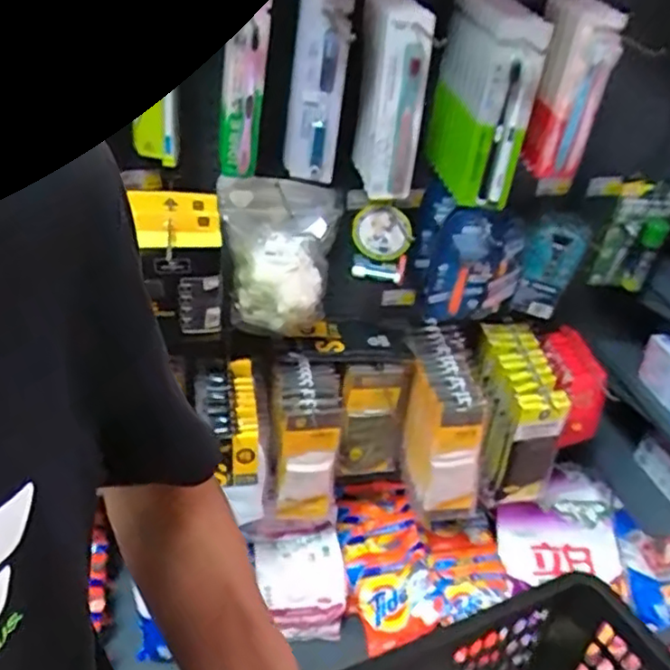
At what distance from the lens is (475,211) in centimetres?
92.8

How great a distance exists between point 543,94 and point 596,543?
0.926 metres

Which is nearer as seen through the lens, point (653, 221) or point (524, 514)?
point (653, 221)

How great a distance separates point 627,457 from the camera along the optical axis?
1388 millimetres

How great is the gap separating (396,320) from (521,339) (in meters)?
0.237

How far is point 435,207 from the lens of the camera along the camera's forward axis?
1.070 m

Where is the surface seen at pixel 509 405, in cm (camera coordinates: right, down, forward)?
(31.1, 12.5, 117.6)

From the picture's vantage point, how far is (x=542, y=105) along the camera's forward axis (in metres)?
0.982

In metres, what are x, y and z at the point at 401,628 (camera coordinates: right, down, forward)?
(0.131, 0.574, 1.290)

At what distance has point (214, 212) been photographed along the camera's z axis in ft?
3.005

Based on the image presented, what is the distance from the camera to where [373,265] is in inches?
40.05

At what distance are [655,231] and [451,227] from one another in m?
0.405

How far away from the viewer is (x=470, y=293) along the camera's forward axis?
42.03 inches

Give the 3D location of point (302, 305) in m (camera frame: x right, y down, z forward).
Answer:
(-0.048, -0.044, 0.970)

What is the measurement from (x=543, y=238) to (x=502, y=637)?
62.8 centimetres

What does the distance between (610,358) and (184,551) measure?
46.22 inches

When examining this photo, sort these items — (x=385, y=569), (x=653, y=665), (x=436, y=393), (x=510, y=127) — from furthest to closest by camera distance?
(x=385, y=569) > (x=436, y=393) > (x=510, y=127) > (x=653, y=665)

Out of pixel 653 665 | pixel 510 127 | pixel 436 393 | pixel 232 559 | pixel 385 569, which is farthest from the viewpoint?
pixel 385 569

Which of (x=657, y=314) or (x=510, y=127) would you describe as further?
(x=657, y=314)

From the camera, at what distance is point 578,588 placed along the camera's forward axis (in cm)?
80.2

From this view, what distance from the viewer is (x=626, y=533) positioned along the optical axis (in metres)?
1.405

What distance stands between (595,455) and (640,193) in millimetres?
596
